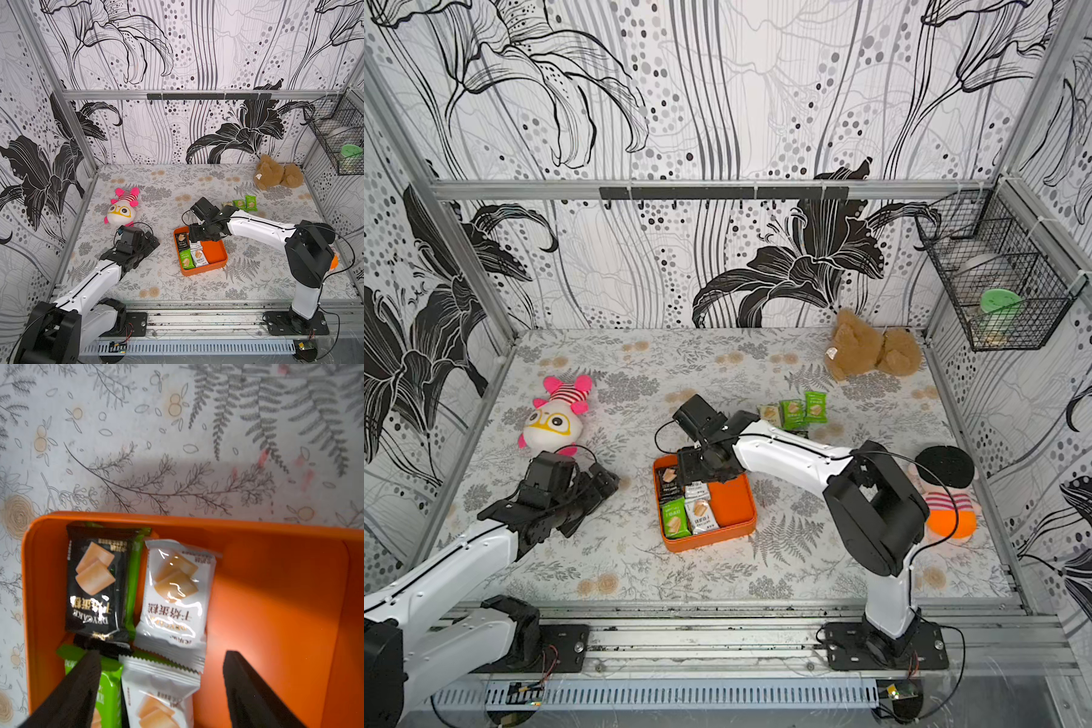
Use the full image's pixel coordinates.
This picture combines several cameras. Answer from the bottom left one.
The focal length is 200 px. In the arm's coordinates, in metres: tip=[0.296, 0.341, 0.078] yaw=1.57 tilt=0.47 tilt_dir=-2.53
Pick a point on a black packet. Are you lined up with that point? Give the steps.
Black packet: pixel (96, 581)
Going straight down, the gripper lands at: (180, 622)
Offset right in the picture ≈ -0.055 m
Offset up in the picture ≈ 0.025 m
Picture right, in the arm's axes = (cos(yaw), sin(yaw)) = (cos(1.57), sin(1.57)) = (0.001, 1.000)
Picture up, in the arm's axes = (-sin(yaw), cos(yaw)) = (-1.000, 0.001)
Move = offset right * picture right + offset up * picture up = -0.055 * (0.001, 1.000) + 0.025 * (-1.000, 0.001) = (-0.025, -0.055) m
Goal = tip + move = (0.296, 0.341) + (-0.025, -0.055) = (0.271, 0.286) m
Length of the move = sqrt((-0.025)^2 + (-0.055)^2) = 0.060 m
Lined up (within 0.02 m)? 0.060 >= 0.02, so no
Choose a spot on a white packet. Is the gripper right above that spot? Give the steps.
White packet: pixel (177, 590)
Going straight down, the gripper lands at: (180, 622)
Offset right in the picture ≈ -0.003 m
Offset up in the picture ≈ 0.020 m
Picture right, in the arm's axes = (cos(yaw), sin(yaw)) = (cos(1.57), sin(1.57)) = (0.001, 1.000)
Picture up, in the arm's axes = (-sin(yaw), cos(yaw)) = (-1.000, 0.001)
Move = offset right * picture right + offset up * picture up = -0.003 * (0.001, 1.000) + 0.020 * (-1.000, 0.001) = (-0.020, -0.003) m
Goal = tip + move = (0.296, 0.341) + (-0.020, -0.003) = (0.276, 0.338) m
Length of the move = sqrt((-0.020)^2 + (-0.003)^2) = 0.02022 m
Lined up (within 0.02 m)? 0.02022 >= 0.02, so no
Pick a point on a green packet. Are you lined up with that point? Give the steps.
Green packet: pixel (108, 692)
Going straight down, the gripper lands at: (180, 622)
Offset right in the picture ≈ -0.046 m
Offset up in the picture ≈ -0.045 m
Picture right, in the arm's axes = (cos(yaw), sin(yaw)) = (cos(1.57), sin(1.57)) = (0.001, 1.000)
Picture up, in the arm's axes = (-sin(yaw), cos(yaw)) = (-1.000, 0.001)
Move = offset right * picture right + offset up * picture up = -0.046 * (0.001, 1.000) + (-0.045) * (-1.000, 0.001) = (0.045, -0.046) m
Goal = tip + move = (0.296, 0.341) + (0.045, -0.046) = (0.341, 0.295) m
Length of the move = sqrt(0.045^2 + (-0.046)^2) = 0.064 m
Lined up (within 0.02 m)? 0.064 >= 0.02, so no
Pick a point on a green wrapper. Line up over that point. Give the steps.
Green wrapper: pixel (134, 578)
Going straight down, the gripper lands at: (180, 622)
Offset right in the picture ≈ -0.034 m
Offset up in the picture ≈ 0.025 m
Picture right, in the arm's axes = (cos(yaw), sin(yaw)) = (cos(1.57), sin(1.57)) = (0.001, 1.000)
Picture up, in the arm's axes = (-sin(yaw), cos(yaw)) = (-1.000, 0.001)
Move = offset right * picture right + offset up * picture up = -0.034 * (0.001, 1.000) + 0.025 * (-1.000, 0.001) = (-0.025, -0.034) m
Goal = tip + move = (0.296, 0.341) + (-0.025, -0.034) = (0.271, 0.307) m
Length of the move = sqrt((-0.025)^2 + (-0.034)^2) = 0.042 m
Lined up before the move (within 0.02 m)? 0.042 >= 0.02, so no
